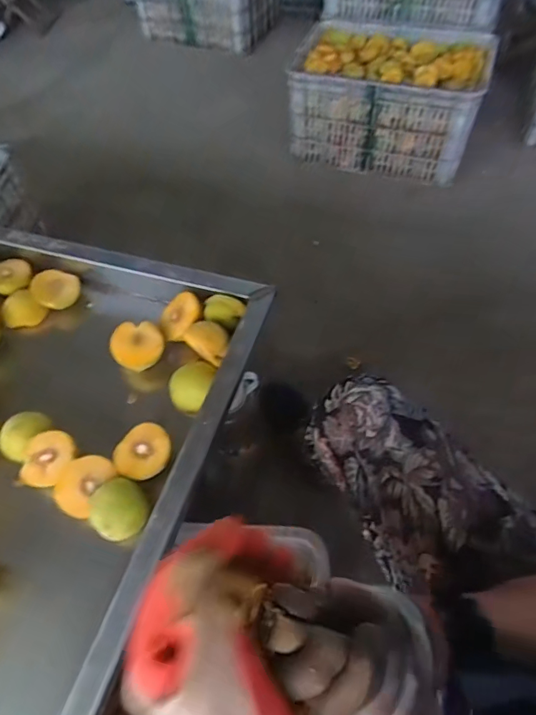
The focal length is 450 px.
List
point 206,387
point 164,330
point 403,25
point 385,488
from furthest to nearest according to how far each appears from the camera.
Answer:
point 403,25, point 164,330, point 206,387, point 385,488

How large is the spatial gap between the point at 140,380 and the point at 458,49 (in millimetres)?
1228

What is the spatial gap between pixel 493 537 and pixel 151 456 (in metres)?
0.333

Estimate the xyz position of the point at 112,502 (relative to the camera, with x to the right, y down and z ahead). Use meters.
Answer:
(-0.151, 0.141, 0.439)

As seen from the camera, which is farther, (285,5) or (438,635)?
(285,5)

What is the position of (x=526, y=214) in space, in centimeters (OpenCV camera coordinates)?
(76.3, -42.1, 132.9)

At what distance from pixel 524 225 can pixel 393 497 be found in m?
1.252

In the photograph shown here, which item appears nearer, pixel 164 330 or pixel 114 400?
pixel 164 330

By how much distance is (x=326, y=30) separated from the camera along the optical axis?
4.126 feet

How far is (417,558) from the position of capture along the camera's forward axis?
0.412 m

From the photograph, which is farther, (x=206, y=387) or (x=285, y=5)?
(x=285, y=5)

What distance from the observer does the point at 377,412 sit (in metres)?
0.429

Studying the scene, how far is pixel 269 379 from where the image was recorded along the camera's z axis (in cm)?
103.2

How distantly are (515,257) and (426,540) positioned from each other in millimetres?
1274

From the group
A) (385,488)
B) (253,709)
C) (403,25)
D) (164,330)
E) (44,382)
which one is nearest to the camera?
(253,709)

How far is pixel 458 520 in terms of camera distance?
0.399m

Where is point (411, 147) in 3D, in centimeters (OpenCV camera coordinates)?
(39.5, -57.8, 124.3)

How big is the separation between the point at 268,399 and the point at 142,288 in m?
0.420

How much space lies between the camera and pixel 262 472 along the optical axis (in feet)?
2.824

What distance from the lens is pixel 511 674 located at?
314mm

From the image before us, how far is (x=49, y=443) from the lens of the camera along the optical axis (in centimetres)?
48.9

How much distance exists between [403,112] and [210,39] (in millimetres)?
1522

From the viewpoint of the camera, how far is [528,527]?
402 mm
